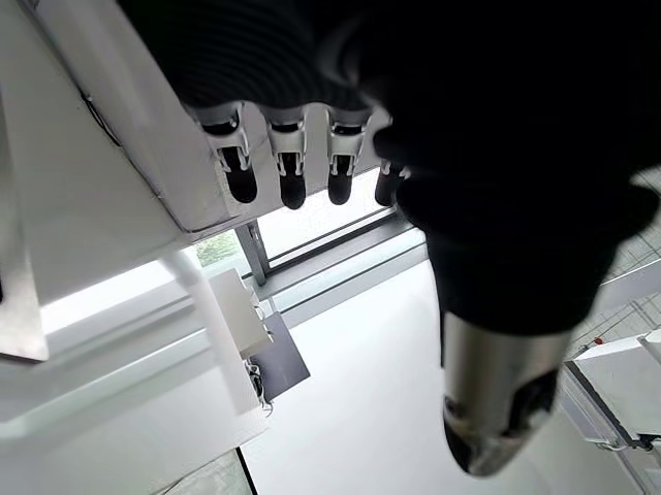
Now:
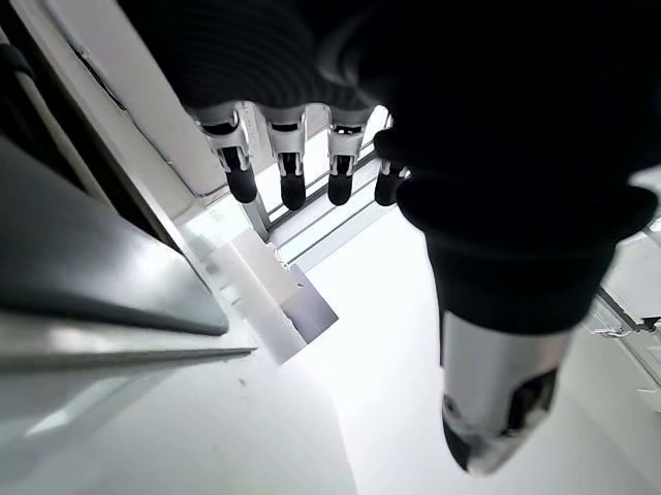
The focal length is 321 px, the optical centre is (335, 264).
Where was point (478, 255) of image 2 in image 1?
on the gripper
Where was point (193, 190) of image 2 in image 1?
[181, 225]
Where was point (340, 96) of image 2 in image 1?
on the gripper
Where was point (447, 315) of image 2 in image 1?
on the gripper
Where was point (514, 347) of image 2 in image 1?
on the gripper
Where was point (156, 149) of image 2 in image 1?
[147, 182]
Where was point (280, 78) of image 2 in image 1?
on the gripper
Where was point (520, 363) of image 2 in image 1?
on the gripper
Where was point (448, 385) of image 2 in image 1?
on the gripper
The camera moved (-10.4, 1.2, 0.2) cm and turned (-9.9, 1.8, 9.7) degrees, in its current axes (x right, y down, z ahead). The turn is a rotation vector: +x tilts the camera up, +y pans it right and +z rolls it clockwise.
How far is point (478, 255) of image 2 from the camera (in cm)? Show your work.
In image 1: it moves with the camera, so can't triangulate
Estimated depth ≈ 5.6 cm
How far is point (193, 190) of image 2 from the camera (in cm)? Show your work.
In image 1: (181, 225)
Lens distortion: small
With the camera's turn undone = (181, 225) rotated by (9.9, -1.8, -9.7) degrees = (154, 195)
Disparity in x = 154 − 193 = -39 px
Pixels from centre = 154 − 335 = -181 px
Depth = (focal length × move right − pixels from centre × move ahead) / disparity = (321 × (-10.4) − (-181) × 0.2) / (-39) = (-3338.4 − (-36.2)) / (-39) = -3302.2 / (-39) = 84.7 cm
